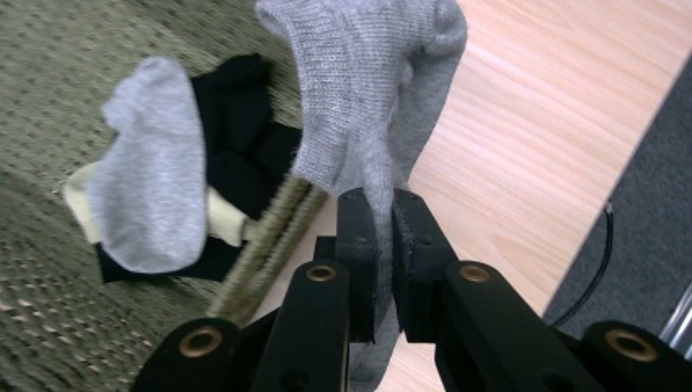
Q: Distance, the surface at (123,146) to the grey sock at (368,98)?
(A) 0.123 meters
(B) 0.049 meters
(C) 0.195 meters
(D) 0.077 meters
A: C
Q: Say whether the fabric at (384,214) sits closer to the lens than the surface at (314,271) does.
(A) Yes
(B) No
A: B
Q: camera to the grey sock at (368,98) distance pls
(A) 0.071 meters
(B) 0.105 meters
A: B
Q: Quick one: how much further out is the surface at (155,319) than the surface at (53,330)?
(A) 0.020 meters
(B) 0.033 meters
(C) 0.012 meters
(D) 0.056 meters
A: D
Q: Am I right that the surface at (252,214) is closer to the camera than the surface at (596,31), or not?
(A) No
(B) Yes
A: B
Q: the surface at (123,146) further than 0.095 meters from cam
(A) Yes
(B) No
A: A
